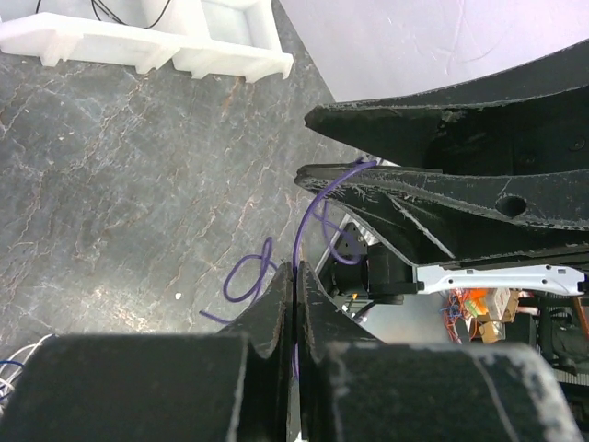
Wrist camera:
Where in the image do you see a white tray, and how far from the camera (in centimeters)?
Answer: 167,47, 35.1 cm
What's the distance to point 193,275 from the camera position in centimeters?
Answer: 41.6 cm
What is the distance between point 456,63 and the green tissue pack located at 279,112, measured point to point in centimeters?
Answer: not visible
